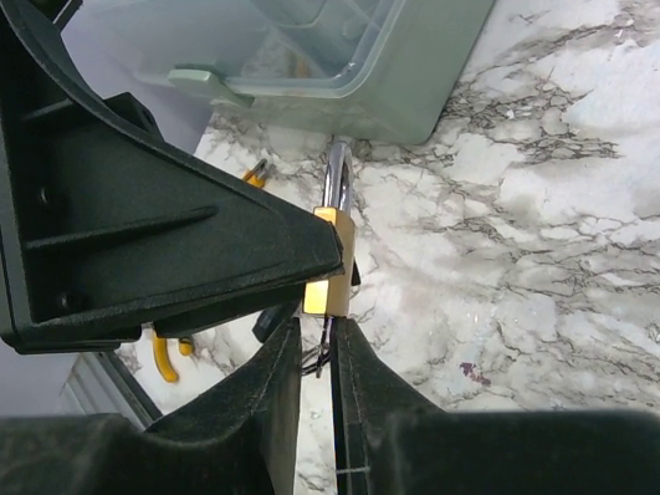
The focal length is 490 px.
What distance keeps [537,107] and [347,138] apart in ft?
0.627

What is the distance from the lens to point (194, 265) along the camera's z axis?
133mm

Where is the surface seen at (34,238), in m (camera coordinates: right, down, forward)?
(-0.077, -0.002, 0.127)

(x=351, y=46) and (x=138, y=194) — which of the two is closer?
(x=138, y=194)

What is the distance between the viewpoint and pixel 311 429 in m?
0.403

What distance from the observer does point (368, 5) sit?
33.2cm

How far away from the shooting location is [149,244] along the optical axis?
0.442 ft

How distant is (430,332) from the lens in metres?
0.360

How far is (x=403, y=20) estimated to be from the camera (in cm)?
33.9

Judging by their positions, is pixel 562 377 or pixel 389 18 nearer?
pixel 562 377

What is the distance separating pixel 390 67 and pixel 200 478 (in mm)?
338

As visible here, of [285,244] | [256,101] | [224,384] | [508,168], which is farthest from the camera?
[256,101]

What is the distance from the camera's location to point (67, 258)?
0.132 m

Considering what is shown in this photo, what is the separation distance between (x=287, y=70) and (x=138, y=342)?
0.433 m

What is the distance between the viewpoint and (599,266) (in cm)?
29.7

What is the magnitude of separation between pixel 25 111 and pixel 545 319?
0.964ft

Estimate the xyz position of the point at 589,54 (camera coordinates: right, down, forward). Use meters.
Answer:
(0.188, -0.140, 0.351)

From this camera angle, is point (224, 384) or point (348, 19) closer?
point (224, 384)

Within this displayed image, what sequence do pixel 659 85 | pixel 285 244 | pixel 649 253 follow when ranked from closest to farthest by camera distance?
pixel 285 244 < pixel 649 253 < pixel 659 85

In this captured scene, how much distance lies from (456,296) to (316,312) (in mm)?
241

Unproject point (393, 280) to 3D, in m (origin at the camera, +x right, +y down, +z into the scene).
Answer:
(0.052, 0.027, 0.399)

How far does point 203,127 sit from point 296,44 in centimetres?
47.9

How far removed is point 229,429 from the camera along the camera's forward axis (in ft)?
0.220
